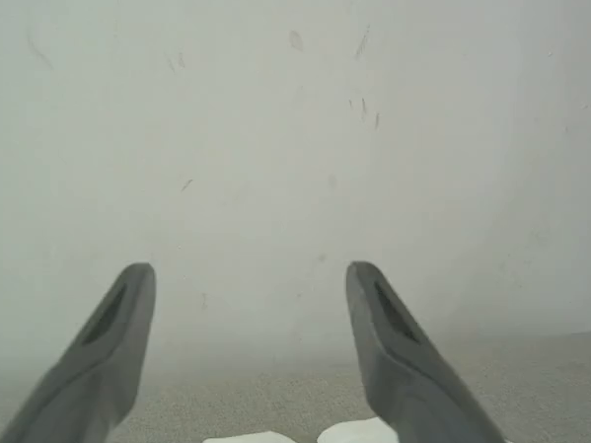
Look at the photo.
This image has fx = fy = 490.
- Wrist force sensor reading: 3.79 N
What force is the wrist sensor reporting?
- 3.79 N
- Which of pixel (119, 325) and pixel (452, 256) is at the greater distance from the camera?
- Pixel (452, 256).
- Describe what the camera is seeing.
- A plain, pale upright surface with a few small scuffs and marks fills most of the view. Below it is a speckled grey-brown surface, with two rounded white shapes partly visible at the bottom edge. A gripper finger reaches in from each side of the lower part of the picture.
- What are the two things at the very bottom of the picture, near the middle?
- Two rounded white shapes, partly cut off
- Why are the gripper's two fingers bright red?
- The gripper's fingers aren't red; they are grey.
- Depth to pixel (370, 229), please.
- 52.8 cm.
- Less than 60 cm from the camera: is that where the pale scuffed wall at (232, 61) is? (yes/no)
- Yes.
